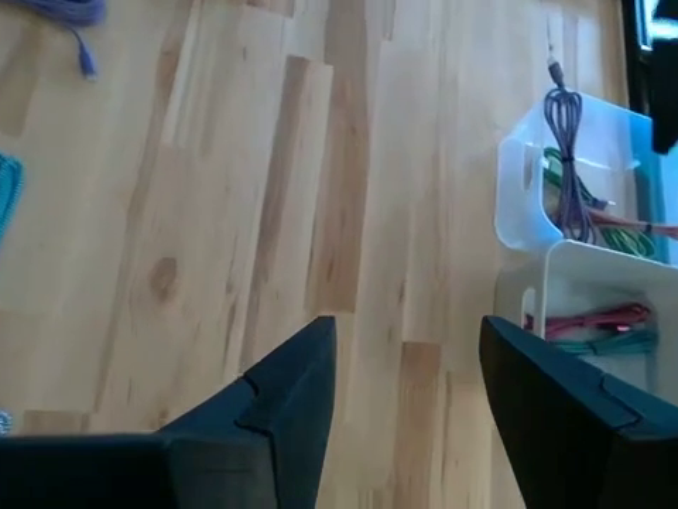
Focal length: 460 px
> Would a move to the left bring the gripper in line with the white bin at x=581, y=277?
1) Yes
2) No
2)
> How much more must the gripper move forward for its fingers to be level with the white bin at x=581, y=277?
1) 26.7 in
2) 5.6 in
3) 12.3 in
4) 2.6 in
3)
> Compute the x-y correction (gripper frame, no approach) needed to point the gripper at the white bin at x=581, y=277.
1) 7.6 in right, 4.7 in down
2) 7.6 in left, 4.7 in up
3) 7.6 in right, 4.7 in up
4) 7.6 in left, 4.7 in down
1)
